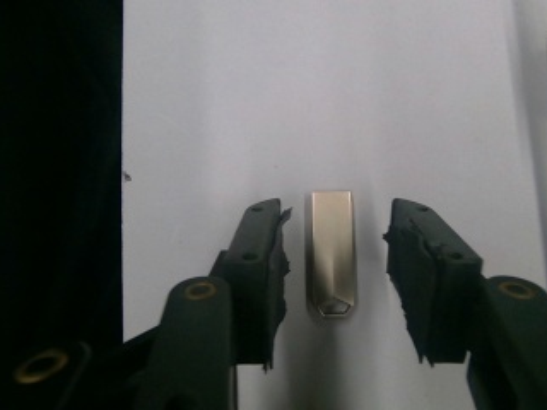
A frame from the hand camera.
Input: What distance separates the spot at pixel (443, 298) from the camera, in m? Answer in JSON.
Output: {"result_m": 0.066}
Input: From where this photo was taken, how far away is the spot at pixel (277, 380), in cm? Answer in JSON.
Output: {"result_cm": 11.4}
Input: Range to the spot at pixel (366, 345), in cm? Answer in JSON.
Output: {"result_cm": 11.2}
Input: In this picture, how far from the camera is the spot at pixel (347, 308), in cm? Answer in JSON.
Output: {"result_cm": 11.3}
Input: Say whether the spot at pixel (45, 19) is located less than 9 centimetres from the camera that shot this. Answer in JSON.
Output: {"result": false}
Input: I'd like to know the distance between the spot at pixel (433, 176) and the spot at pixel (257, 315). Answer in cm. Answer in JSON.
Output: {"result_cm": 7.7}
